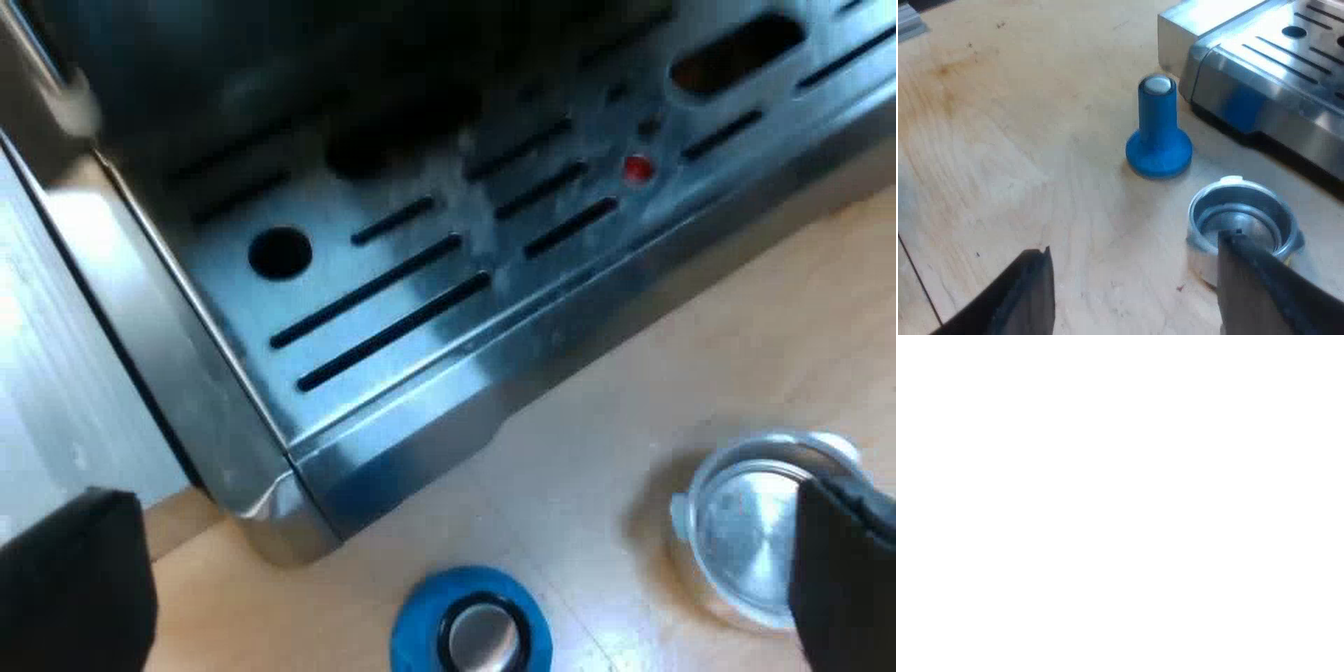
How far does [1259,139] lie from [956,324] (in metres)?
0.291

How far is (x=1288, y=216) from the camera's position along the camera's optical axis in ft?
0.798

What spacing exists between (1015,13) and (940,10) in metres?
0.098

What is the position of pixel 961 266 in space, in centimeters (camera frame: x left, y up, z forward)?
(10.8, -6.0, 27.9)

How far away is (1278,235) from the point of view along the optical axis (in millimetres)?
249

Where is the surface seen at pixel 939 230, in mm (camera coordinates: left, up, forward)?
(131, -39, 299)

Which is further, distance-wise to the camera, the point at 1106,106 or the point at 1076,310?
the point at 1106,106

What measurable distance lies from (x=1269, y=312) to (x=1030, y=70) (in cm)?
37.7

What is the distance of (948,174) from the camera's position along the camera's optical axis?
335 mm

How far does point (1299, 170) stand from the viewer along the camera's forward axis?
1.014 feet

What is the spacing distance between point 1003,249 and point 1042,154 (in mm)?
89

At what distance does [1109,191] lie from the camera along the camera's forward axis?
31.1cm

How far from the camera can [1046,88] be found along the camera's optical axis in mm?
399

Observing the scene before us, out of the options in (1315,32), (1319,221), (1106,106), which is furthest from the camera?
(1106,106)

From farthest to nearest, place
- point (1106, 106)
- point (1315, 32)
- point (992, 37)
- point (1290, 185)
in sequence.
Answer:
point (992, 37)
point (1106, 106)
point (1315, 32)
point (1290, 185)

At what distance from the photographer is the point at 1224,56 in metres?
0.313

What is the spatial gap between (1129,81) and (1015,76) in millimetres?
112

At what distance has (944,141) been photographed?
361mm

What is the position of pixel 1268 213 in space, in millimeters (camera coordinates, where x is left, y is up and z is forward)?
(-85, -24, 258)

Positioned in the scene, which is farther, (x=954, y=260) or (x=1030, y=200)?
(x=1030, y=200)

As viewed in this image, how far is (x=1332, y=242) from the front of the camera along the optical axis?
0.269 m

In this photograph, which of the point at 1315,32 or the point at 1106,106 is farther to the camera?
the point at 1106,106

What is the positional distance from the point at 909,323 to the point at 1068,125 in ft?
0.612
